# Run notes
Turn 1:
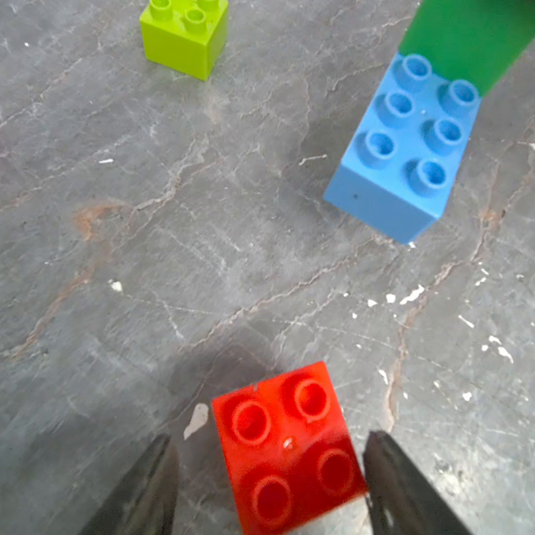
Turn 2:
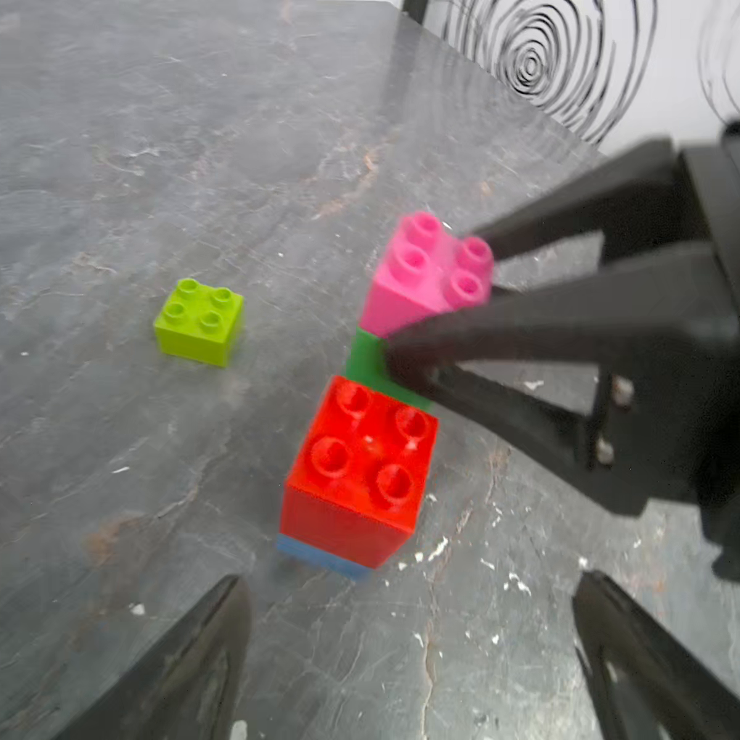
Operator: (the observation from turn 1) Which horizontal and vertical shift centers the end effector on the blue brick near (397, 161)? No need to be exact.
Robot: right 4 cm; up 7 cm
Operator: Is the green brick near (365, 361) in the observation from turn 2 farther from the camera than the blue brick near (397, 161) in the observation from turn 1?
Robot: yes
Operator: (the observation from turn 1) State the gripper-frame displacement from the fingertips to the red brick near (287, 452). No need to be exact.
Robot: right 0 cm; up 1 cm; back 1 cm
